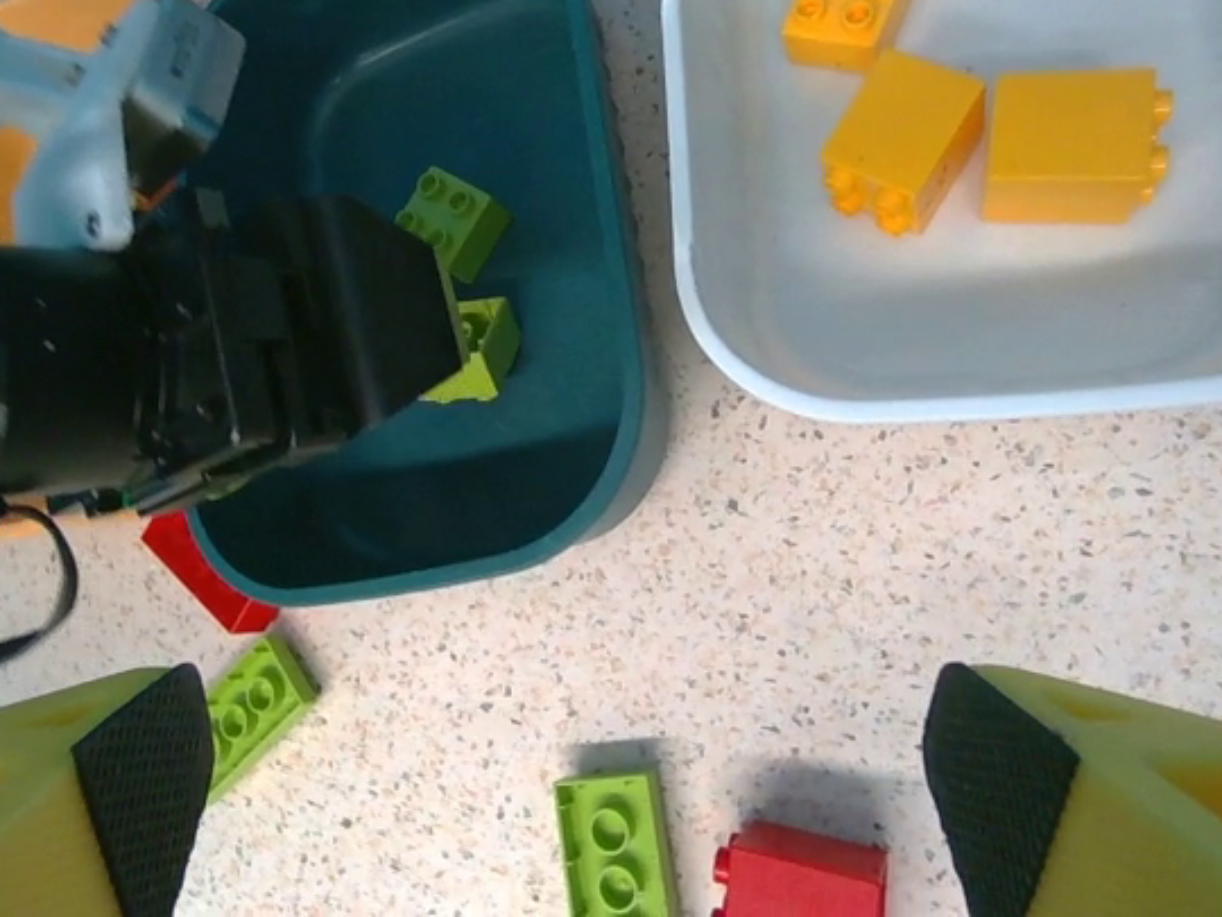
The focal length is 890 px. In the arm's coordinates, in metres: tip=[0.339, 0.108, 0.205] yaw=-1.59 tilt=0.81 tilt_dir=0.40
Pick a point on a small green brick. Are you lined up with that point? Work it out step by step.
Small green brick: pixel (446, 213)
Going straight down, the gripper lands at: (821, 651)
Gap right in the picture ≈ -0.117 m
Gap up in the picture ≈ 0.155 m
Picture right, in the arm's axes = (cos(yaw), sin(yaw)) = (cos(-1.59), sin(-1.59)) = (-0.019, -1.000)
Picture up, in the arm's axes = (-sin(yaw), cos(yaw)) = (1.000, -0.019)
Move = gap right × picture right + gap up × picture up = -0.117 × (-0.019, -1.000) + 0.155 × (1.000, -0.019) = (0.157, 0.114) m
New position = tip + move = (0.339, 0.108) + (0.157, 0.114) = (0.496, 0.222) m
Distance to move = √(0.157² + 0.114²) = 0.194 m
Lined up (within 0.02 m)? 0.194 ≥ 0.02, so no
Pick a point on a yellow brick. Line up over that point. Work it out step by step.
Yellow brick: pixel (849, 5)
Going straight down, the gripper lands at: (821, 651)
Gap right in the picture ≈ 0.030 m
Gap up in the picture ≈ 0.196 m
Picture right, in the arm's axes = (cos(yaw), sin(yaw)) = (cos(-1.59), sin(-1.59)) = (-0.019, -1.000)
Picture up, in the arm's axes = (-sin(yaw), cos(yaw)) = (1.000, -0.019)
Move = gap right × picture right + gap up × picture up = 0.030 × (-0.019, -1.000) + 0.196 × (1.000, -0.019) = (0.195, -0.034) m
New position = tip + move = (0.339, 0.108) + (0.195, -0.034) = (0.534, 0.074) m
Distance to move = √(0.195² + (-0.034)²) = 0.198 m
Already lined up (within 0.02 m)? 0.198 ≥ 0.02, so no
